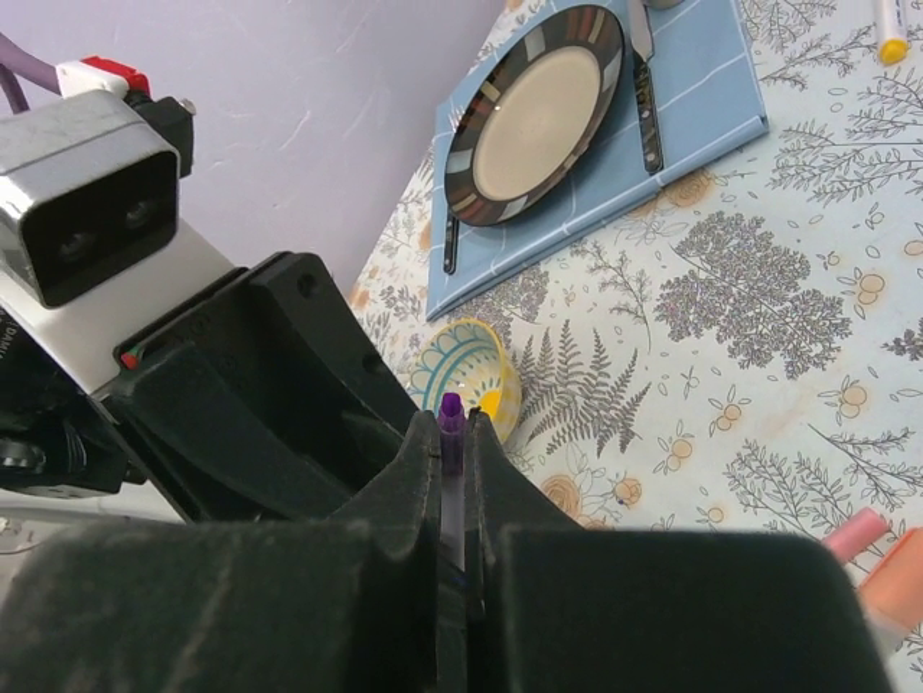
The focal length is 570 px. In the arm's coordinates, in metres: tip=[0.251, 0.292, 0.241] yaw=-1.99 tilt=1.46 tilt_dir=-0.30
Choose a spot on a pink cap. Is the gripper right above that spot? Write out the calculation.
Pink cap: at (863, 527)
Spot straight below the gripper: (796, 546)
Error right in the picture: about 0.032 m
Error up in the picture: about 0.001 m
Picture right, in the arm's axes = (cos(yaw), sin(yaw)) = (cos(-1.99), sin(-1.99)) = (-0.407, -0.913)
Picture up, in the arm's axes = (-sin(yaw), cos(yaw)) = (0.913, -0.407)
Move = error right * picture right + error up * picture up = 0.032 * (-0.407, -0.913) + 0.001 * (0.913, -0.407) = (-0.012, -0.030) m
Goal = tip + move = (0.251, 0.292) + (-0.012, -0.030) = (0.239, 0.262) m
Distance to move = sqrt((-0.012)^2 + (-0.030)^2) = 0.032 m
Lined up (within 0.02 m)? 0.032 >= 0.02, so no
